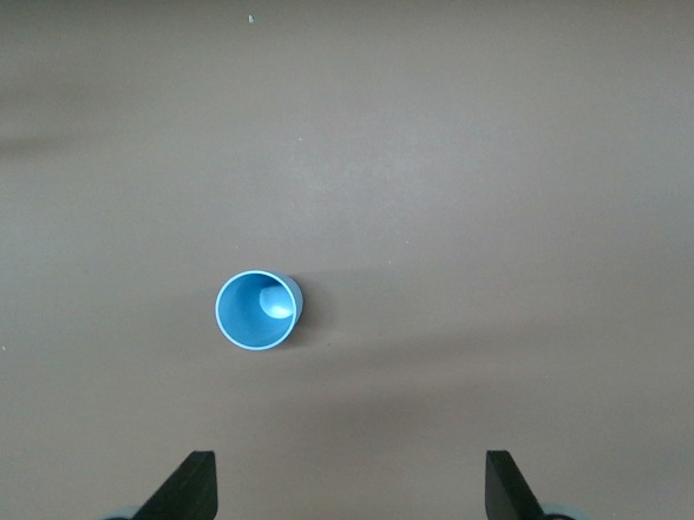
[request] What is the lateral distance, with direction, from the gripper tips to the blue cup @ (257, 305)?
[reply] 134 mm to the left
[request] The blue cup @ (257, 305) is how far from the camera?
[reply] 534 mm
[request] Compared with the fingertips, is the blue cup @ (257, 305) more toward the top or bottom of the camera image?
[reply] top
